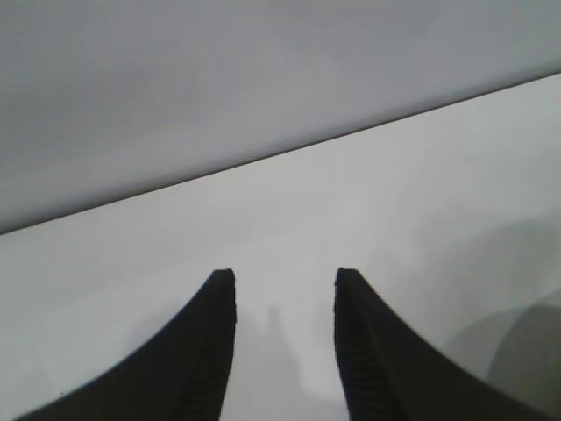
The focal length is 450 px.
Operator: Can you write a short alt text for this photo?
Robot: Two dark gripper fingertips in front of a plain, pale grey surface with a slanted dark line across it.
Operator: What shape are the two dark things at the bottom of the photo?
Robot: They are narrow and pointed, tapering toward their upper ends.
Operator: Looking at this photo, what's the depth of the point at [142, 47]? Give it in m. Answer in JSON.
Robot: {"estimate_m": 0.23}
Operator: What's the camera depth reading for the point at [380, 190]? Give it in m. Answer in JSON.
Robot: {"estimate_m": 0.34}
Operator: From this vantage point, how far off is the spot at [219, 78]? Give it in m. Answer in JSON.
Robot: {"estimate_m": 0.27}
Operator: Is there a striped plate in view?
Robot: No, there isn't one.
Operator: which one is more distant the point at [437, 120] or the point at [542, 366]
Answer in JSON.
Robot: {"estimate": "point at [437, 120]"}
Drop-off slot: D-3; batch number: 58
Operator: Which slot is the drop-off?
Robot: D-3
